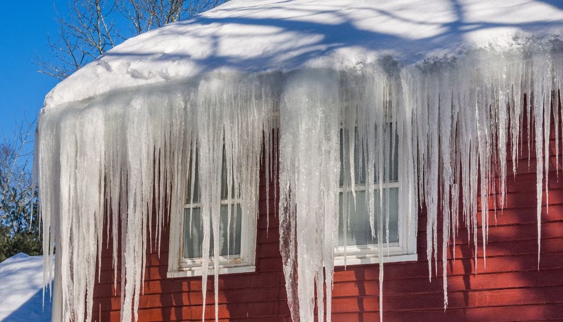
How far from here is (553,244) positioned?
439 centimetres

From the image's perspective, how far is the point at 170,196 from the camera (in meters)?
5.82

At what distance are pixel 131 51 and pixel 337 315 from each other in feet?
9.37

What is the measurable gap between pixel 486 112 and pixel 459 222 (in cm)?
123

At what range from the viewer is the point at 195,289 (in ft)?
18.1

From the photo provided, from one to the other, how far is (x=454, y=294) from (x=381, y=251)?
0.95 m

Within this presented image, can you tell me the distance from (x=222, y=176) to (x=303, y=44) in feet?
6.79

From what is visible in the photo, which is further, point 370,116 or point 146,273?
point 146,273

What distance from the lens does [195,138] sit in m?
4.71

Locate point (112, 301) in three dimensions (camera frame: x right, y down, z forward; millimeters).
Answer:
(-1760, 1459, 5926)

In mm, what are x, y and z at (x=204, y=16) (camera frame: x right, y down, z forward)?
(-753, -1404, 5531)

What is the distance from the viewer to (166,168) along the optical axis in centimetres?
557

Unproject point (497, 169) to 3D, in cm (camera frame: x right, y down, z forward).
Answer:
(178, 7, 469)

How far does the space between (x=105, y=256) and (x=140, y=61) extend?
8.47ft

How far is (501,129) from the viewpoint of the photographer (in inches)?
149

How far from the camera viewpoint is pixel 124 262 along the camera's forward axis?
18.2 feet

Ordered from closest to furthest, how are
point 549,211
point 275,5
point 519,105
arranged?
point 519,105, point 549,211, point 275,5

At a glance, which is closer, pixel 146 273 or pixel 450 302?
pixel 450 302

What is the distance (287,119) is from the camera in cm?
390

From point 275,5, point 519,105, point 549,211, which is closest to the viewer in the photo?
point 519,105

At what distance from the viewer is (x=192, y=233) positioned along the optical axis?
5.75 meters

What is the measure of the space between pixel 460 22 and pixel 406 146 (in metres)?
1.23

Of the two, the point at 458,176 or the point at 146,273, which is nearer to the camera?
the point at 458,176
